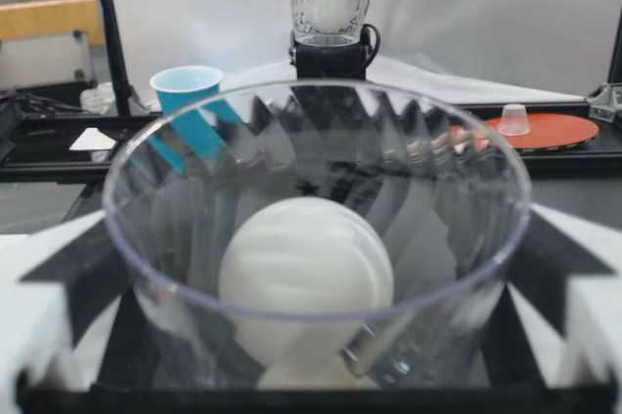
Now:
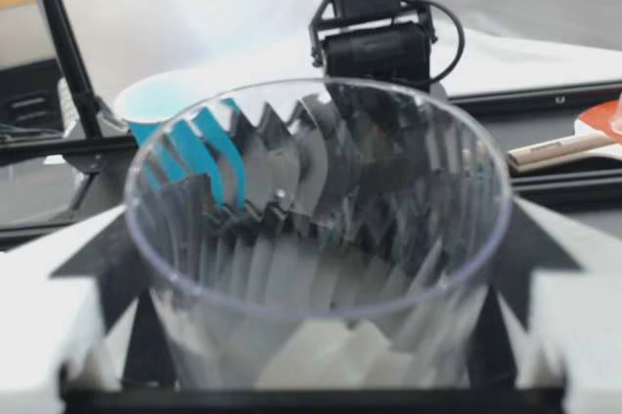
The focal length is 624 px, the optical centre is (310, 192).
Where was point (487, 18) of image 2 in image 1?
[427, 58]
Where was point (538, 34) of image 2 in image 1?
[463, 72]
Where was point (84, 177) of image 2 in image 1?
[114, 142]
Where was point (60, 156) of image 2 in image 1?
[95, 128]
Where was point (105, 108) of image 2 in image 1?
[134, 95]
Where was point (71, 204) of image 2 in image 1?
[106, 156]
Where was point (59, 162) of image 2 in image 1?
[96, 131]
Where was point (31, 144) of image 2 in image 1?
[74, 118]
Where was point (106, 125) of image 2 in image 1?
[134, 107]
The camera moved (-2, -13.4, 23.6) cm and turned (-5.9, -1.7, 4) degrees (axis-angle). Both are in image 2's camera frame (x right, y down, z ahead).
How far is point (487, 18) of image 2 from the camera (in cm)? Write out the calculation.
In image 1: (427, 58)
Lens distortion: small
With the camera's turn undone = (427, 58) rotated by (5.9, 1.7, -4) degrees = (438, -21)
Disparity in x = 438 - 487 = -49 px
Pixels from centre = 438 - 310 = 128 px
Depth = (focal length * move right - pixels from centre * move ahead) / disparity = (624 * (-2) - 128 * 23.6) / (-49) = (-1248 - 3020.8) / (-49) = -4268.8 / (-49) = 87.1 cm
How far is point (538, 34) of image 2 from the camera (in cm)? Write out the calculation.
In image 1: (463, 72)
Lens distortion: small
With the camera's turn undone = (463, 72) rotated by (5.9, 1.7, -4) degrees = (476, -9)
Disparity in x = 476 - 538 = -62 px
Pixels from centre = 476 - 310 = 166 px
Depth = (focal length * move right - pixels from centre * move ahead) / disparity = (624 * (-2) - 166 * 23.6) / (-62) = (-1248 - 3917.6) / (-62) = -5165.6 / (-62) = 83.3 cm
